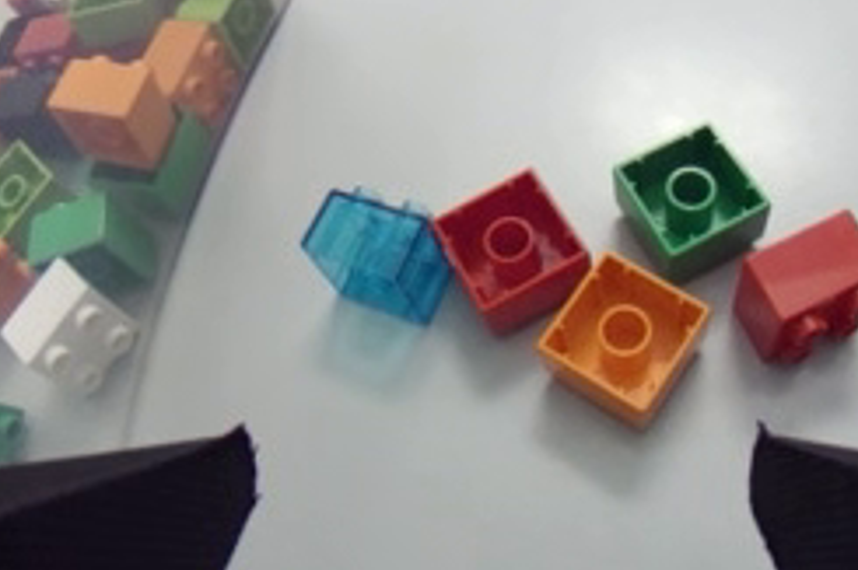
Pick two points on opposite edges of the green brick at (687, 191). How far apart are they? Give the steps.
Actual size ≈ 3.6 cm
Endpoints: (662, 146), (724, 259)
Size in pixels = √((724 - 662)² + (259 - 146)²) = 129 px
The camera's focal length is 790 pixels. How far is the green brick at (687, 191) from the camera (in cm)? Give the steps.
Distance from the camera = focal length · actual size / size in pixels = 790 · 3.6 / 129 = 22.0 cm
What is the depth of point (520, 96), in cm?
25.7
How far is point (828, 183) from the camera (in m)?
0.224
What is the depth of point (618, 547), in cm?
18.9
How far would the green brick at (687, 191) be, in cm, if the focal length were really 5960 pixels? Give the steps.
Distance from the camera = focal length · actual size / size in pixels = 5960 · 3.6 / 129 = 166.3 cm
